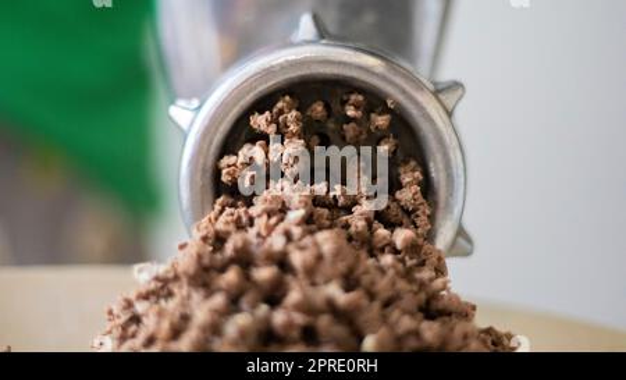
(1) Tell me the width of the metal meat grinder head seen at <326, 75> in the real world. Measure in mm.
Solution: 76
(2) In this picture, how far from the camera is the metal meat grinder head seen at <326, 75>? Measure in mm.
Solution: 355
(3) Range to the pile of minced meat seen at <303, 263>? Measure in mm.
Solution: 281
